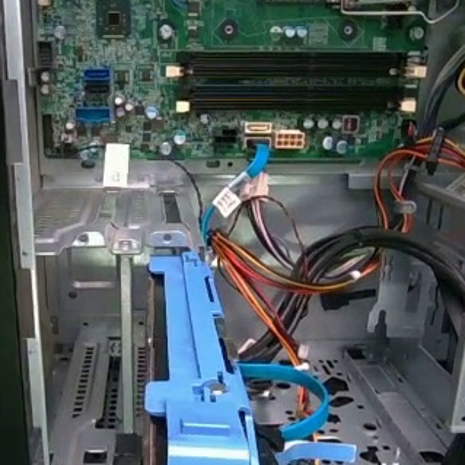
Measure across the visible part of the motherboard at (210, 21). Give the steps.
Physical span ≈ 24.3 cm
Edges: (37, 21), (424, 21)
Span in pixels = 424 − 37 = 387 px
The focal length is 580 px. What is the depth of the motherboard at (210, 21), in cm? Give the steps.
Depth = focal length × physical span / span in pixels = 580 × 24.3 / 387 = 36.4 cm
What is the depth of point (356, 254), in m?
0.380
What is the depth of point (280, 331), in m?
0.355
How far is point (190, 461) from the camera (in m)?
0.118
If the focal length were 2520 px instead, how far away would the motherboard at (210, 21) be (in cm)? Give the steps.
Depth = focal length × physical span / span in pixels = 2520 × 24.3 / 387 = 158.2 cm
